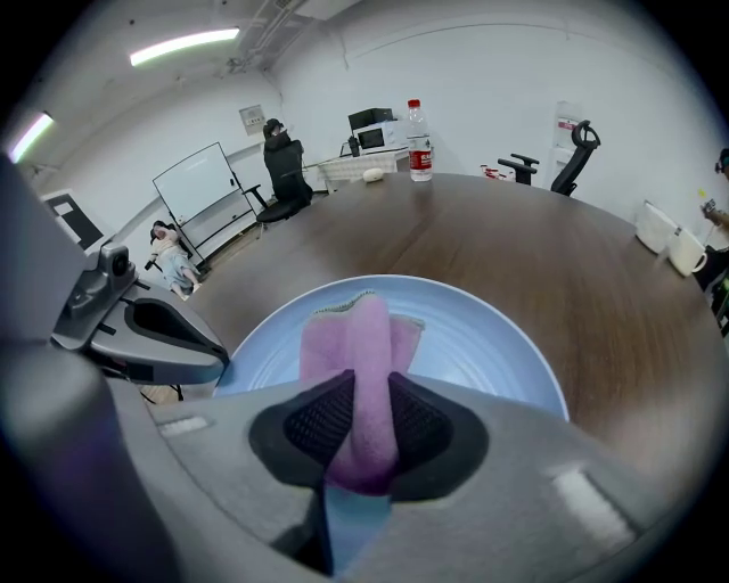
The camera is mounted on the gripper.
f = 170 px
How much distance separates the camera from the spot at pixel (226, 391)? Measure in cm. 12.3 cm
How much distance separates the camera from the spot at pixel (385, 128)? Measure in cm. 119.2 cm
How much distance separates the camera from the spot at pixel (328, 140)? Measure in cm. 242.8 cm
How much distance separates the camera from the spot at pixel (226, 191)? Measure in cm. 230.6 cm
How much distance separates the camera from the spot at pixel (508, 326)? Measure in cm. 10.9 cm
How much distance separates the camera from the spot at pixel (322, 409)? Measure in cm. 7.3 cm
